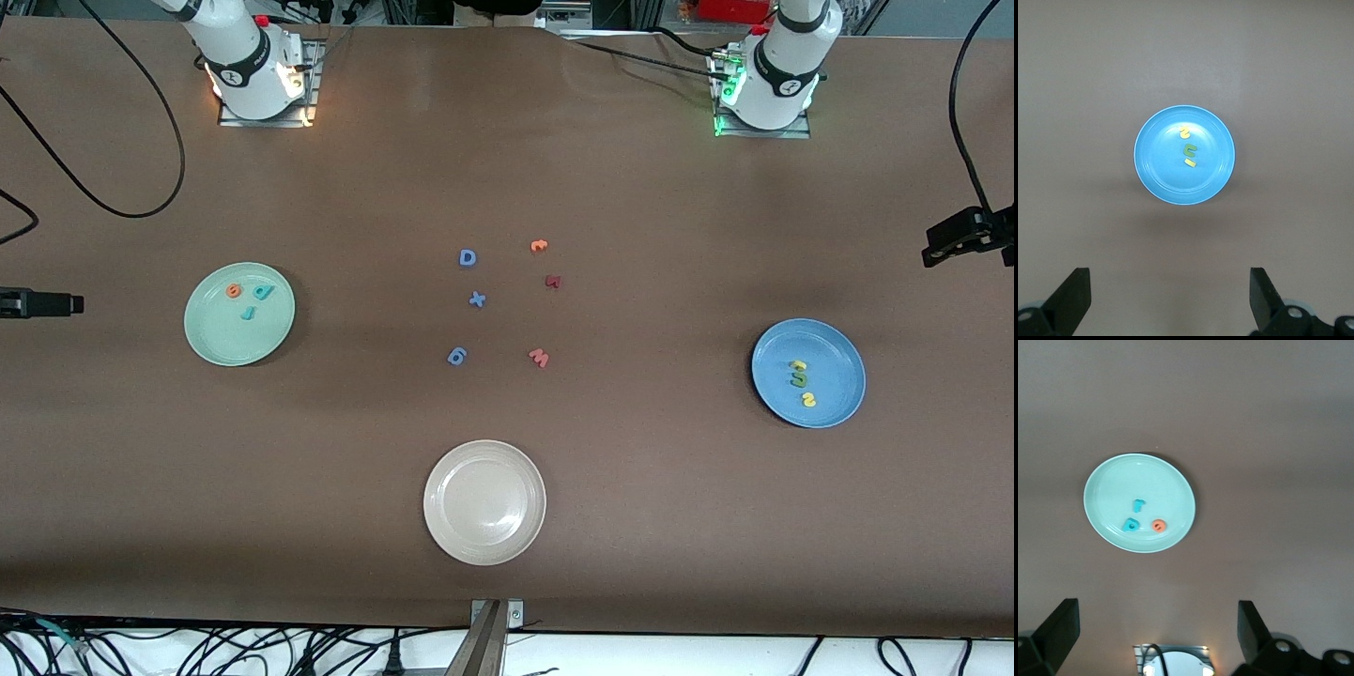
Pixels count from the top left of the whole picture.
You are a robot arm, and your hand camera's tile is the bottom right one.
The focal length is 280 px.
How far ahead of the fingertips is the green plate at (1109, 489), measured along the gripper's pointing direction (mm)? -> 338 mm forward.
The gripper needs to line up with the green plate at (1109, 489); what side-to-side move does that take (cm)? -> About 11.1 cm left, I think.
